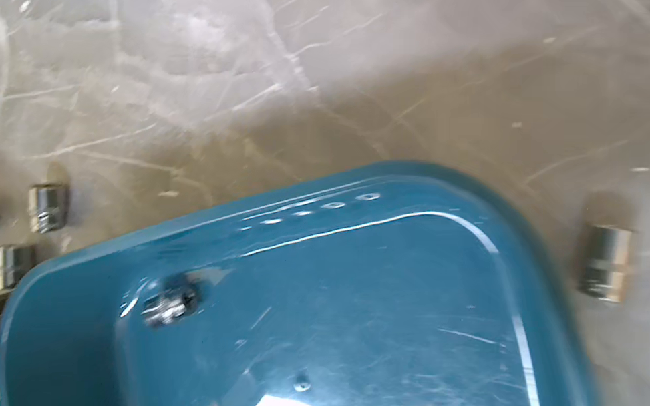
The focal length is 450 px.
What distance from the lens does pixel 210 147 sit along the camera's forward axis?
0.245 meters

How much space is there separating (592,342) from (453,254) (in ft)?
0.202

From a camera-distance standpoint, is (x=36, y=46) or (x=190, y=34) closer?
(x=190, y=34)

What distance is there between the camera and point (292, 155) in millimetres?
229

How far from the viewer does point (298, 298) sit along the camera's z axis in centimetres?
22.7

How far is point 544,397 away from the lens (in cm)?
19.0

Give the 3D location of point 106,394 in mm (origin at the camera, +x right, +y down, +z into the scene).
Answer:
(-119, 97, 248)

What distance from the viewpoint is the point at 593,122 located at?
184mm

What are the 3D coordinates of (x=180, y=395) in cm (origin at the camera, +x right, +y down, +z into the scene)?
(-7.9, 9.8, 25.1)

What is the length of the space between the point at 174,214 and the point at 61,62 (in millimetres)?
125

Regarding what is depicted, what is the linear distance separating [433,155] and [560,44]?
0.066 metres

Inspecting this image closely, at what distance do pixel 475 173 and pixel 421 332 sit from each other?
7.1cm

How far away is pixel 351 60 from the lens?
0.216 m

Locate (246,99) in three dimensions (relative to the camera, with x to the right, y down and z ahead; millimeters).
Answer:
(-41, -52, 236)

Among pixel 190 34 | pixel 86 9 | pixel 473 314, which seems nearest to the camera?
pixel 473 314

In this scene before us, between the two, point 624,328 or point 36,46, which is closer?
point 624,328

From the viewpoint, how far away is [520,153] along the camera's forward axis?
193mm

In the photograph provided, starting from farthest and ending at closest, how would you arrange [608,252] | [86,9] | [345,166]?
[86,9]
[345,166]
[608,252]

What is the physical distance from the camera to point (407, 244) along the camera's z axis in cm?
20.7

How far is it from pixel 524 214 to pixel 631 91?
6.0 centimetres

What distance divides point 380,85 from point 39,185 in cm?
21.4

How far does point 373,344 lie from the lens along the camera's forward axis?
21.5cm

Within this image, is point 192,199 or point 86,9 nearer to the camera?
point 192,199
